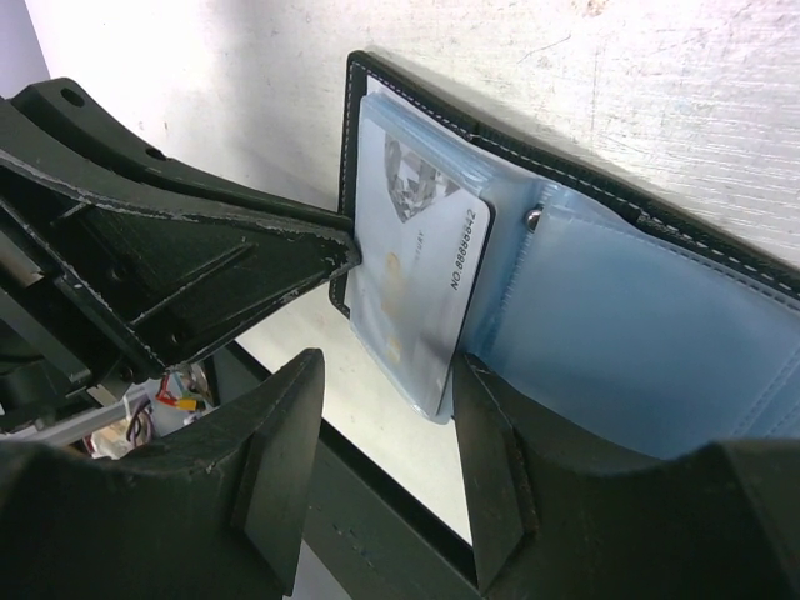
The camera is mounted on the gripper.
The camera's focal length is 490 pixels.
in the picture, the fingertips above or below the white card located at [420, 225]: below
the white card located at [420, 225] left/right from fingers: right by 1.0 cm
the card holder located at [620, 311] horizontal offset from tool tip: right by 5.2 cm
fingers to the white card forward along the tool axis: 2.4 cm
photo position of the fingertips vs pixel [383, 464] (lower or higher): higher
